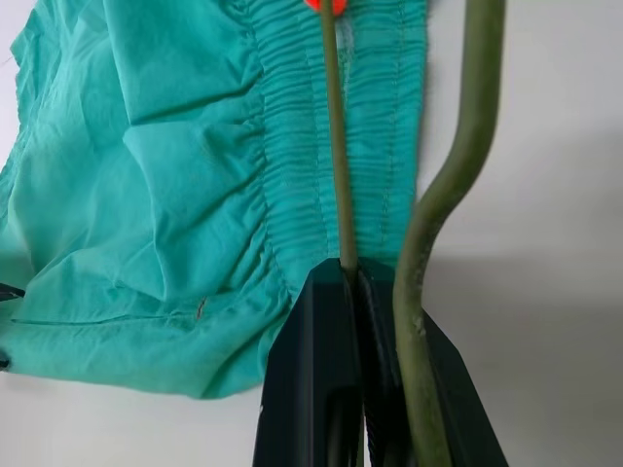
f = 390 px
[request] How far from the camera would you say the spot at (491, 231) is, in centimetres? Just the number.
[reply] 9.7
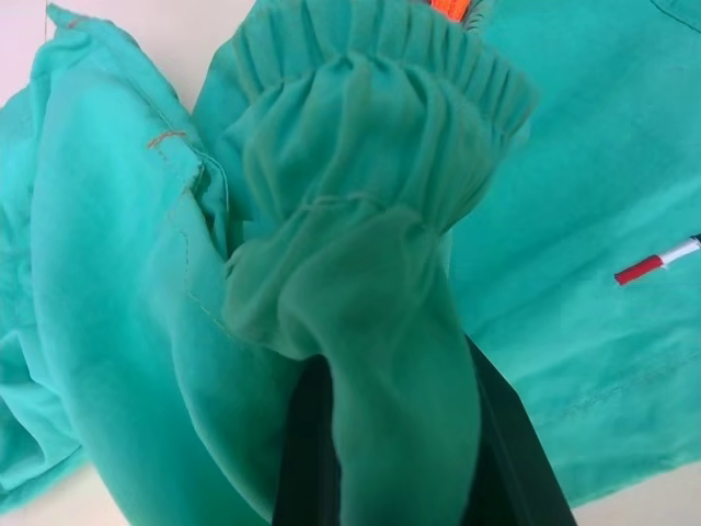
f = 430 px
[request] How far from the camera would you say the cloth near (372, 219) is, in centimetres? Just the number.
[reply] 6.8
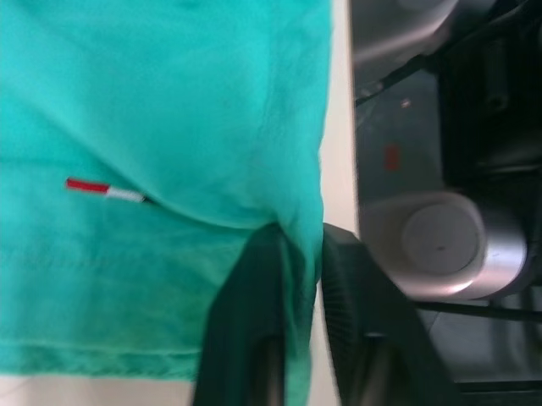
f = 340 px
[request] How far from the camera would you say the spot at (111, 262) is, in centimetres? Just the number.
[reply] 10.2
